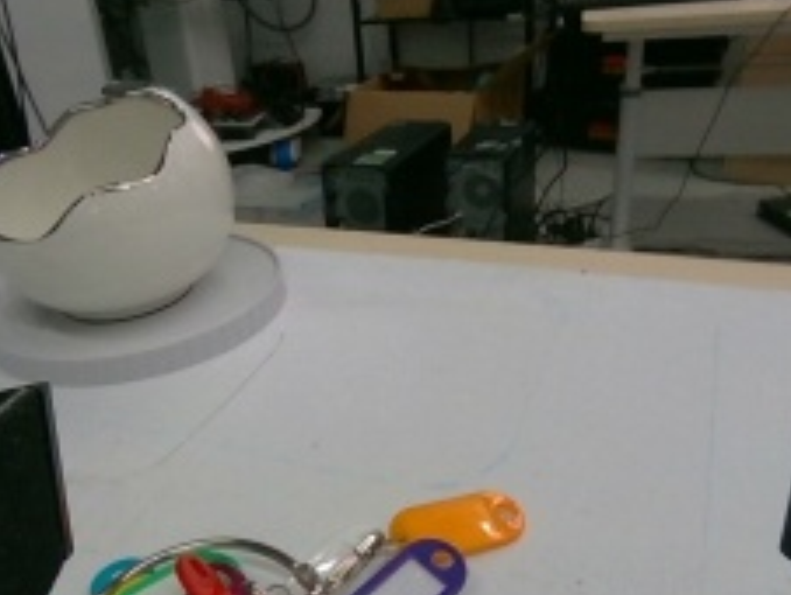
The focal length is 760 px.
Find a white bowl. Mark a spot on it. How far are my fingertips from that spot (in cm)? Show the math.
Where the fingertips would meet: pixel (403, 425), depth ≈ 11.2 cm
White bowl: pixel (103, 208), depth ≈ 34.1 cm
Forward = object depth - fingertip depth = 34.1 - 11.2 = 22.9 cm
Right of the fingertips ≈ -11.6 cm
Down from the fingertips ≈ -8.4 cm
Straight-line distance = sqrt(forward^2 + right^2 + down^2) = sqrt(22.9^2 + (-11.6)^2 + (-8.4)^2) = 27.0 cm
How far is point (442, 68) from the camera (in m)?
2.84
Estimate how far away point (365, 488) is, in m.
0.29
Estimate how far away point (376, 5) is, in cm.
281.6
